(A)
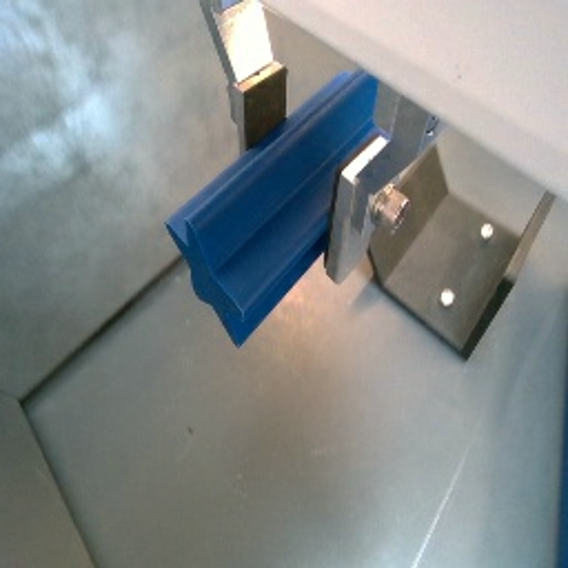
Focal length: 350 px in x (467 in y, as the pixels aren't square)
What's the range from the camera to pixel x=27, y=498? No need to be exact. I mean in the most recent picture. 0.21 m.
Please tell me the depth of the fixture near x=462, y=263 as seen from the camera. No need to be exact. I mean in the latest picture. 0.30 m.
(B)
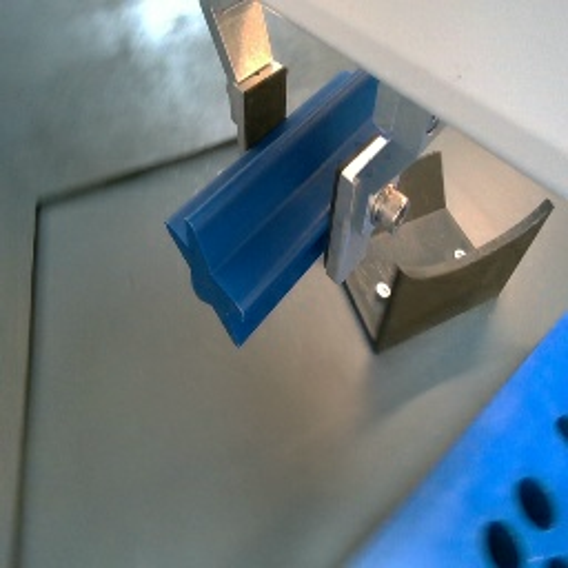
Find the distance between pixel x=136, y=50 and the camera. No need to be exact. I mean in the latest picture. 0.35 m.
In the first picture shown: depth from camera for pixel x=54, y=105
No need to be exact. 0.27 m.
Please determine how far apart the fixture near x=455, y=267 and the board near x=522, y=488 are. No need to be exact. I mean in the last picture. 0.10 m.
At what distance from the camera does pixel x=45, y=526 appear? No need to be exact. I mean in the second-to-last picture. 0.20 m.
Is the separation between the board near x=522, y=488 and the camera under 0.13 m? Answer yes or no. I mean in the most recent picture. No.
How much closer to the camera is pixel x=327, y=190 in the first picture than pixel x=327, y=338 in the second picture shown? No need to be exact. 0.14 m.
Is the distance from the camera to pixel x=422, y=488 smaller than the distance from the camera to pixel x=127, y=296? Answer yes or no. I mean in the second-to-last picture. Yes.
